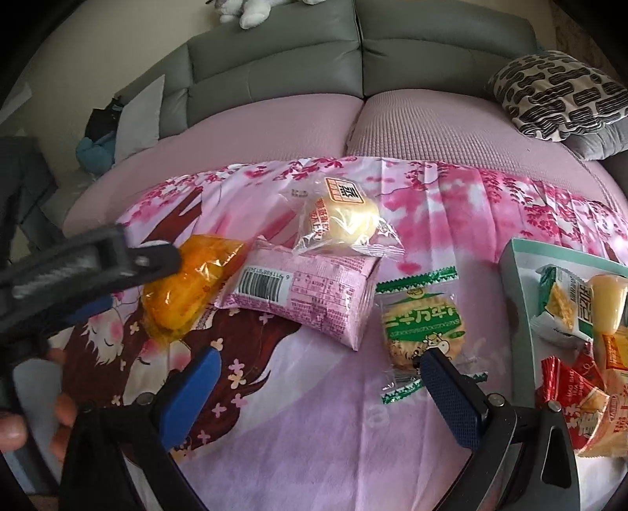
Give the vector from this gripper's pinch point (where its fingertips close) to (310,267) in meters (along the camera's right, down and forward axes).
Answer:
(-0.006, -0.043, 0.019)

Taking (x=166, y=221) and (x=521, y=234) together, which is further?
(x=166, y=221)

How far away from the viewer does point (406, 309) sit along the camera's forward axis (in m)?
0.134

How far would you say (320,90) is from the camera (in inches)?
25.99

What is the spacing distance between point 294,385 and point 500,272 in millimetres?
176

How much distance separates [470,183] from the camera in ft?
0.714

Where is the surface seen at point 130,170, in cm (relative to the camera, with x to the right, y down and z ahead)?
(-71.4, -40.3, 64.0)

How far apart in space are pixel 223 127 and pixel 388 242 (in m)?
0.640

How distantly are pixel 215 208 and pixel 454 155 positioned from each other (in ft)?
1.094

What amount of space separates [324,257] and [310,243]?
0.012 metres

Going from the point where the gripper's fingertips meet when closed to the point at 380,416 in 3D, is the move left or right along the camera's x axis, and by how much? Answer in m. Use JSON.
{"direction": "right", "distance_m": 0.034}

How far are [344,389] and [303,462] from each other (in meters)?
0.052

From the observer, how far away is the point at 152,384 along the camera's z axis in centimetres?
14.9

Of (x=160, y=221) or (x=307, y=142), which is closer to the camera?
(x=160, y=221)

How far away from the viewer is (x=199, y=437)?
123 mm

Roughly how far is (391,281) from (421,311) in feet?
0.107

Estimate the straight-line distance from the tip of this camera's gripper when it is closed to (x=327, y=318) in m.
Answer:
0.016

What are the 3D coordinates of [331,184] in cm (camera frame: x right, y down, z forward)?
(0.9, -7.0, 17.3)

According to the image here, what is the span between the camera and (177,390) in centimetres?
6.9

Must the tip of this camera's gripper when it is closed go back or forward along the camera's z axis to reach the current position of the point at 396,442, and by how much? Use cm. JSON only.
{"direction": "back", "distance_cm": 2.3}

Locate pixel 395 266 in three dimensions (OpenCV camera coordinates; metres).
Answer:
(0.058, -0.008, 0.176)

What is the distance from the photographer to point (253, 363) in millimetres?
152

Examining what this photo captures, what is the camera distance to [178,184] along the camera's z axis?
354mm

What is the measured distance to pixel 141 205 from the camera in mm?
333

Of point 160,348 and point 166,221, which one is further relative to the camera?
point 166,221

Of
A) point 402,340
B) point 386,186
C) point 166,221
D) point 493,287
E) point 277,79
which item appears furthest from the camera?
point 277,79

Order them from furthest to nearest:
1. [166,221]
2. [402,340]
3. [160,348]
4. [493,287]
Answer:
1. [166,221]
2. [160,348]
3. [493,287]
4. [402,340]
